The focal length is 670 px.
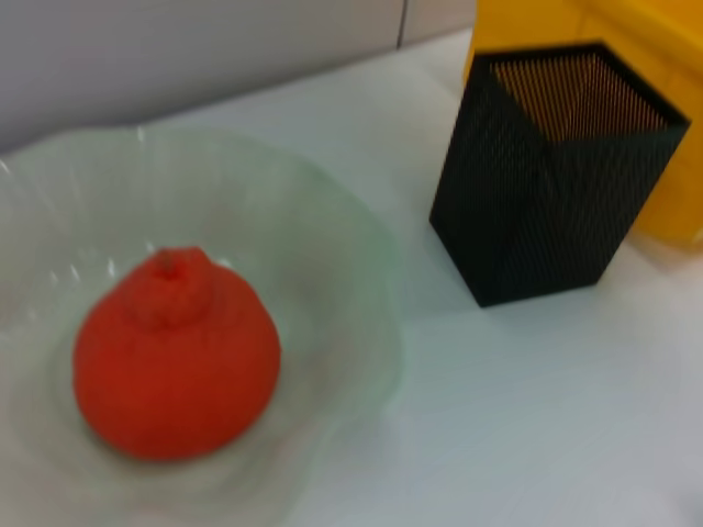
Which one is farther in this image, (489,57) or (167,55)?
(167,55)

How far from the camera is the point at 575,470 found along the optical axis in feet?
0.947

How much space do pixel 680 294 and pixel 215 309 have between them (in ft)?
0.854

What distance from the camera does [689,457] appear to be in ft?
0.977

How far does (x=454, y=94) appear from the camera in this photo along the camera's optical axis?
476 mm

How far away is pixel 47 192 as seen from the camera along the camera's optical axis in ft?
1.028

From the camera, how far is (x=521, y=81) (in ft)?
1.081

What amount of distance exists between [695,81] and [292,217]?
20.2 centimetres

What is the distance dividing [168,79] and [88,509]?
262mm

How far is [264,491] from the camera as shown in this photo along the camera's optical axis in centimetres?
25.8

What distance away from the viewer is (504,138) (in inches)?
11.63

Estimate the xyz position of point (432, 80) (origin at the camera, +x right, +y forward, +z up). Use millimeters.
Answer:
(64, 486, 135)

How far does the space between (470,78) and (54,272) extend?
0.217 metres

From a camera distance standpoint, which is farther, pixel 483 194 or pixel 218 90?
pixel 218 90

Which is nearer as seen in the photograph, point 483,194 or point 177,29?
point 483,194

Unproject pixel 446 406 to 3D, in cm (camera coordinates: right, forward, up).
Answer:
(4.6, 30.4, -6.4)

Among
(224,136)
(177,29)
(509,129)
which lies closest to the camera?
(509,129)

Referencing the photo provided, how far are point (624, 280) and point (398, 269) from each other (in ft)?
0.415

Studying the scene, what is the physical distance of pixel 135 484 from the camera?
0.266 metres

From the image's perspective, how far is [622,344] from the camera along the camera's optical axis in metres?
0.338

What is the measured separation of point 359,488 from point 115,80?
0.274 meters

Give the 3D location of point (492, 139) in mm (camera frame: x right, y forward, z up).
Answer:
(67, 305, 58)

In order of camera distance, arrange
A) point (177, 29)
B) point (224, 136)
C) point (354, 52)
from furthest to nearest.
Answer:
point (354, 52)
point (177, 29)
point (224, 136)
